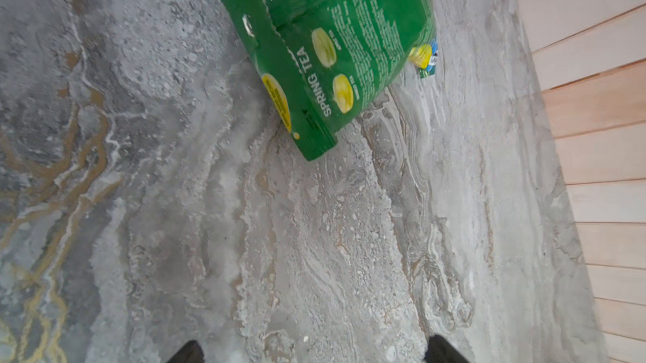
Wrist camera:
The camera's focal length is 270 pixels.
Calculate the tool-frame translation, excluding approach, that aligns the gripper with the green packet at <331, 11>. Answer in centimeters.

Move the gripper 1.1 cm right and 10.5 cm up.

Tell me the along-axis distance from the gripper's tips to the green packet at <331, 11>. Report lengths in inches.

Approximately 4.0 in.

